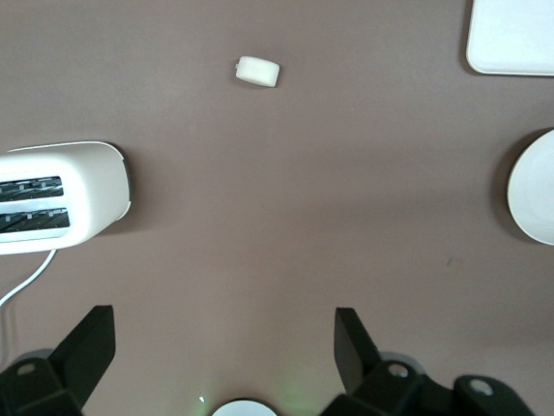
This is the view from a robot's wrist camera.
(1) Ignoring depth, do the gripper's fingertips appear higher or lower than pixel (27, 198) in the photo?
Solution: lower
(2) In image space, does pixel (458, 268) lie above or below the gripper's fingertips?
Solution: above
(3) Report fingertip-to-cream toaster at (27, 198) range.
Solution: 44.9 cm
